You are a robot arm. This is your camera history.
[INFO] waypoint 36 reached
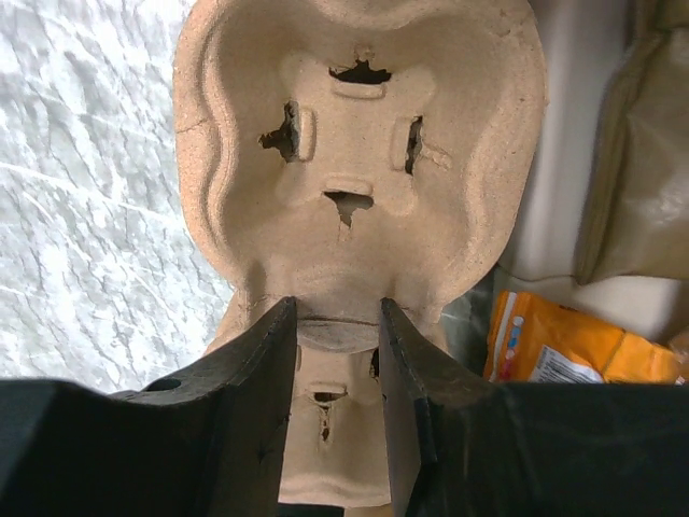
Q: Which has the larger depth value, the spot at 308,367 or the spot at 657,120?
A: The spot at 308,367.
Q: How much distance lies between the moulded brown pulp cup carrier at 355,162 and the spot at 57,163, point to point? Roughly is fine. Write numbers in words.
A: Sixteen centimetres.
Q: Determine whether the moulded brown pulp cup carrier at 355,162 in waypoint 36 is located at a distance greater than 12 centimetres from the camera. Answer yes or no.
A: Yes.
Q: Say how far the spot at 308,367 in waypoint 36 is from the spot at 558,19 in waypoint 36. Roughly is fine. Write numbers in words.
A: Nineteen centimetres.
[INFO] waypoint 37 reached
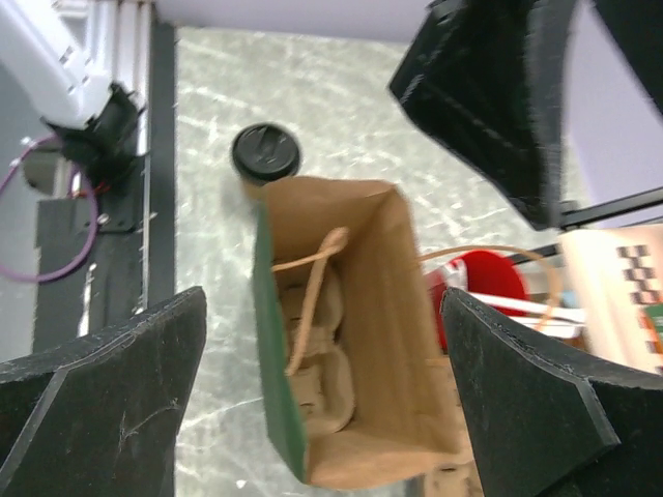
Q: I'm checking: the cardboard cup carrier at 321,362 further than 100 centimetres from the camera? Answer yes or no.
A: No.
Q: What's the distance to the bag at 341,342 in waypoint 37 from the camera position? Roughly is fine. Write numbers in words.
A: Fifty-two centimetres.
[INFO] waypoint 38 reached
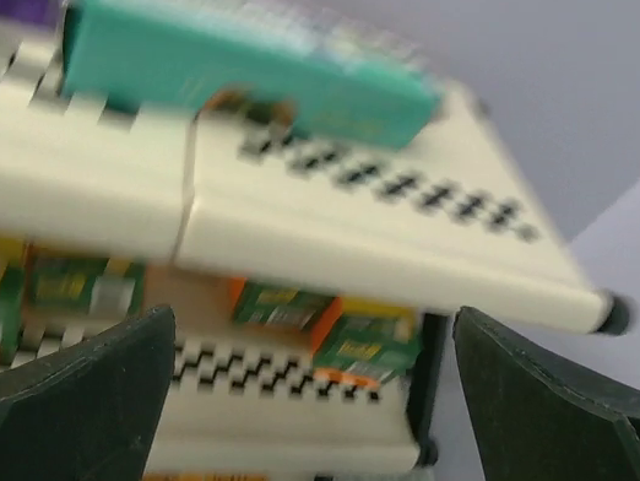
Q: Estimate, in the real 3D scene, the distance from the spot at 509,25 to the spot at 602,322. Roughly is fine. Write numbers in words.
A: Twenty-six centimetres.
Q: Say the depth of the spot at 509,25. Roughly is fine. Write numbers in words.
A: Thirty-nine centimetres.
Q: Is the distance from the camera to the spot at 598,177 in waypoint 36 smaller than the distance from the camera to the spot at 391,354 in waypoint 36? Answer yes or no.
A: No.
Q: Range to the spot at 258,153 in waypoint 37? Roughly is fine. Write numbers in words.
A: Fifty centimetres.
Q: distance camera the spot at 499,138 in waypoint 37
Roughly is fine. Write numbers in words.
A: Fifteen centimetres.
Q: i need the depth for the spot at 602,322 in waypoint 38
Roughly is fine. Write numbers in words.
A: Twenty-six centimetres.
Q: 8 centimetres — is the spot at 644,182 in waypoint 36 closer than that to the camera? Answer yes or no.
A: No.
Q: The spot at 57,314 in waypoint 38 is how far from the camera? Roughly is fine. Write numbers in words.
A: Thirty-one centimetres.
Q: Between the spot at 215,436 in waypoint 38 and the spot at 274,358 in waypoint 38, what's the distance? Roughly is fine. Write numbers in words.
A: Seven centimetres.
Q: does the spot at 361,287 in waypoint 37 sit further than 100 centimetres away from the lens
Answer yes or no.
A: No.
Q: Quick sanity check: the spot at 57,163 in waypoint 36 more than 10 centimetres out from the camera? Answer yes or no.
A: Yes.
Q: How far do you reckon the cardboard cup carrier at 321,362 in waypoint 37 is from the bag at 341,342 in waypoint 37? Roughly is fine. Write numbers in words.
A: Four centimetres.
